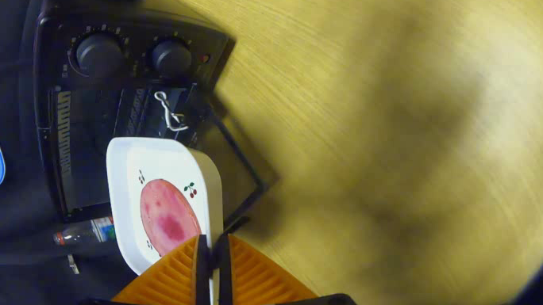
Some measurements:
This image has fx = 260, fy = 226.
Between the black toaster oven at (122, 35) and the wooden table at (376, 74), the one that lies farther from the camera is the wooden table.
Between the spot at pixel (124, 299) and the small plastic bottle at (86, 231), the one that lies farther from the camera is the small plastic bottle at (86, 231).
Between the spot at pixel (328, 167) and the spot at pixel (39, 171), the one that lies farther from the camera is the spot at pixel (39, 171).
Between the spot at pixel (329, 188) and the spot at pixel (175, 280), the one that lies farther from the camera is the spot at pixel (329, 188).
Between the spot at pixel (8, 41) and the spot at pixel (49, 51), the one that lies farther from the camera is the spot at pixel (8, 41).
Taking depth into account, the black toaster oven at (122, 35) and the wooden table at (376, 74) are 0.20 m apart.
